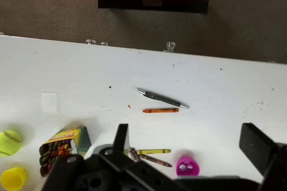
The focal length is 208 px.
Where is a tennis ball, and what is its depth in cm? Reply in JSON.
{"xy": [6, 143], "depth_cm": 50.2}
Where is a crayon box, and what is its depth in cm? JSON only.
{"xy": [84, 141], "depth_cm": 51.1}
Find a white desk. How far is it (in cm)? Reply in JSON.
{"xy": [218, 93], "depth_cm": 52.3}
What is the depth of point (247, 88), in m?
0.519
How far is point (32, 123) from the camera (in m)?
0.545
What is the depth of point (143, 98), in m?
0.528
